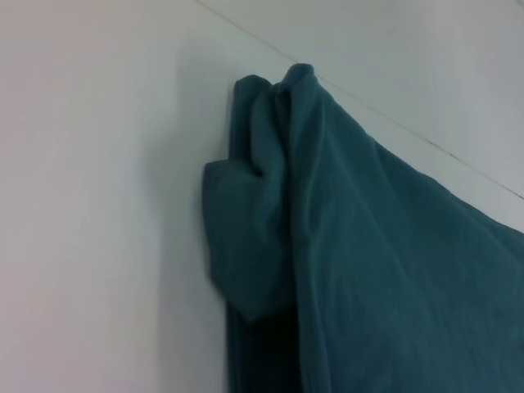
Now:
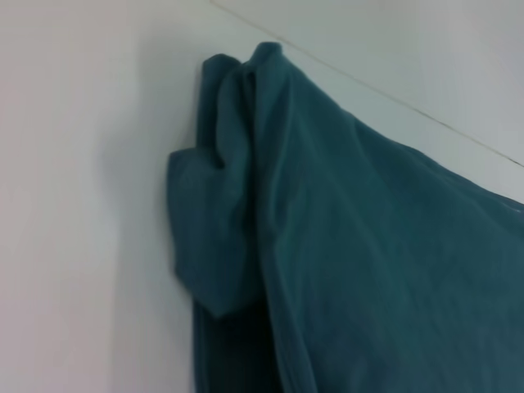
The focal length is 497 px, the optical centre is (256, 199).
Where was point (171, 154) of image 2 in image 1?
[207, 164]
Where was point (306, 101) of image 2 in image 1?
[333, 121]
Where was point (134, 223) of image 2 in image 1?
[173, 227]
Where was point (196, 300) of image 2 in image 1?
[230, 304]
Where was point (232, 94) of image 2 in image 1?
[265, 111]
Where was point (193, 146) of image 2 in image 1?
[226, 158]
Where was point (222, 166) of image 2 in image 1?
[260, 174]
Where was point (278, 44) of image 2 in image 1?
[311, 66]
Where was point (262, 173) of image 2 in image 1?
[297, 183]
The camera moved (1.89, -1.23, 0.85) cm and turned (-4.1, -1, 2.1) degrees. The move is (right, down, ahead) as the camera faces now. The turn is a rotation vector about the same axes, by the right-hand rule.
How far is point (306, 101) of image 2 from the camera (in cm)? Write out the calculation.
Match in image 1: (333, 121)
Lens distortion: small
Without the rotation = (333, 121) rotated by (4.1, 1, -2.1) degrees = (339, 81)
Shift in x = 339 - 306 = 33 px
Pixels from centre = 339 - 256 = 83 px
Depth = (focal length * move right - pixels from centre * move ahead) / shift = (497 * 1.89 - 83 * 0.85) / 33 = (939.33 - 70.55) / 33 = 868.78 / 33 = 26.3 cm
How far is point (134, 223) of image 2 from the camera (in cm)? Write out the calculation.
Match in image 1: (173, 227)
Lens distortion: small
Without the rotation = (173, 227) rotated by (4.1, 1, -2.1) degrees = (182, 194)
Shift in x = 182 - 134 = 48 px
Pixels from centre = 182 - 256 = -74 px
Depth = (focal length * move right - pixels from centre * move ahead) / shift = (497 * 1.89 - (-74) * 0.85) / 48 = (939.33 - (-62.9)) / 48 = 1002.23 / 48 = 20.9 cm
